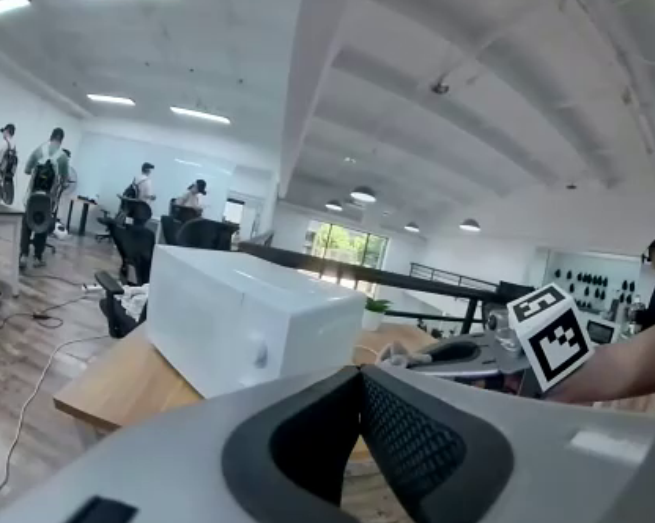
(1) What depth does the camera see pixel (172,189) at?
Solution: Approximately 4.56 meters
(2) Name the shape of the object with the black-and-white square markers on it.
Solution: Roughly a cube
(3) Out of the spot seen at (244,311) and pixel (359,92), which is closer in?
Solution: The spot seen at (244,311)
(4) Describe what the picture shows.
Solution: A wide-angle view of a bright, white-walled workspace shows a glossy white box on a wooden table, a marker-covered block near a person's arm on the right, and several people and office chairs in the background on the left.
